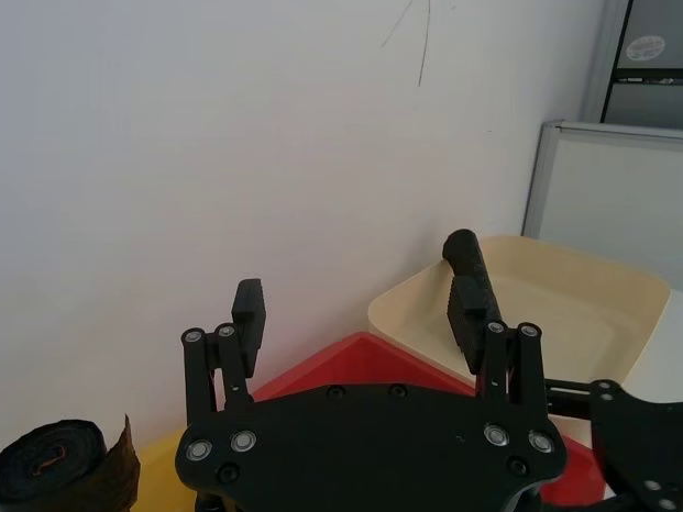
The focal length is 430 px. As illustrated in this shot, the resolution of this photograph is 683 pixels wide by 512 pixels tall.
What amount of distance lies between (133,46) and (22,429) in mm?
255

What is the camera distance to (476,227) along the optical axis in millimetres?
757

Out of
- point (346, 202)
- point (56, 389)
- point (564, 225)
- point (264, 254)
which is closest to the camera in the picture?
point (56, 389)

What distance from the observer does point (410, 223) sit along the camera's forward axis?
58.6 centimetres

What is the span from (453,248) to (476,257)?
0.037 metres

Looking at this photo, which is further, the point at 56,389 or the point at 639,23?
the point at 639,23

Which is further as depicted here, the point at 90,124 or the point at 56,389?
the point at 56,389

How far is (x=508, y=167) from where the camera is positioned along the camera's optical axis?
0.781m

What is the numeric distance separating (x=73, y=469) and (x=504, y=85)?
70.4 centimetres

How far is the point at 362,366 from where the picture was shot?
1.493 ft

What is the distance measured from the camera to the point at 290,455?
10.4cm

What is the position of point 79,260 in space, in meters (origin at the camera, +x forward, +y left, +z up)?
(0.279, 0.170, -0.003)

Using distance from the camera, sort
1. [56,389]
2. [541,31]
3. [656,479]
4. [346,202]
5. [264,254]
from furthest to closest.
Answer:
[541,31] → [346,202] → [264,254] → [56,389] → [656,479]

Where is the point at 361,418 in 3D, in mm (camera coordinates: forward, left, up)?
(113, -5, -42)

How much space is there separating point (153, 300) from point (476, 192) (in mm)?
547

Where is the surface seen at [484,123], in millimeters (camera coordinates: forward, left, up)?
(658, -218, 202)

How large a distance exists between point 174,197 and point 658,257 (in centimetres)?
86.9

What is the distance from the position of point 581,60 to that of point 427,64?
0.595 m

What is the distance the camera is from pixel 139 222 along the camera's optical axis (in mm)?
302

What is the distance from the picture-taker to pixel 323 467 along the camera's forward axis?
0.101 m

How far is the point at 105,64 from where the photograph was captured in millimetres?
257

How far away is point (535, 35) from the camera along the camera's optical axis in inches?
27.45

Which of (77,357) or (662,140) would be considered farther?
(662,140)
